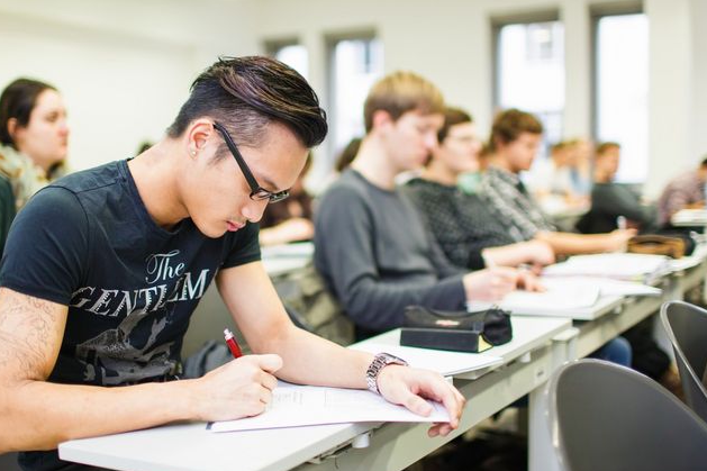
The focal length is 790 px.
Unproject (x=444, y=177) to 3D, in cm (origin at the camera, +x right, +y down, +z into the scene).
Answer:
(36, -23, 313)

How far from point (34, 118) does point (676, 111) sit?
19.6 ft

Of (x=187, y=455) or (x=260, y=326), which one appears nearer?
(x=187, y=455)

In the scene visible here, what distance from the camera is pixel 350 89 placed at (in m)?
9.64

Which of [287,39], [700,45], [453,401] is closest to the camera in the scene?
[453,401]

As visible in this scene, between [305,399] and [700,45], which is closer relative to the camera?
[305,399]

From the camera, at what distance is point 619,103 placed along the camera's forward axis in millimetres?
8265

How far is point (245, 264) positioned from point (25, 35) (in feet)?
21.5

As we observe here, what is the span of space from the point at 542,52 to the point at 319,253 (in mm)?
6840

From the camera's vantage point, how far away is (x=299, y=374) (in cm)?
142

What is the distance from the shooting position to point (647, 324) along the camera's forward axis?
3.06 meters

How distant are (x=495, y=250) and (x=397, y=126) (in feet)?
1.98

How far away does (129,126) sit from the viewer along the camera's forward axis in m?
8.17

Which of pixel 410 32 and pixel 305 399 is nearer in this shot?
pixel 305 399

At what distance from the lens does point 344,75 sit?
9646 mm

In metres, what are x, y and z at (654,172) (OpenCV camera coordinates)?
(2.69, -0.56, 7.10)

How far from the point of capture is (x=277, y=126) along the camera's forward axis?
125 centimetres

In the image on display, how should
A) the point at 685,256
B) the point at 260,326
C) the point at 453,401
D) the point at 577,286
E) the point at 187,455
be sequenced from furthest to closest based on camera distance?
1. the point at 685,256
2. the point at 577,286
3. the point at 260,326
4. the point at 453,401
5. the point at 187,455

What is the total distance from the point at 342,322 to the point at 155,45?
6.88m

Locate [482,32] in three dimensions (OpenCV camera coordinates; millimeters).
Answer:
(1390, -2189, 8504)

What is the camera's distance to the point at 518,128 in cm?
355

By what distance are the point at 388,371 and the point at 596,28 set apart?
25.5ft

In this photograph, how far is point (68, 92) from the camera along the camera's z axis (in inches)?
296
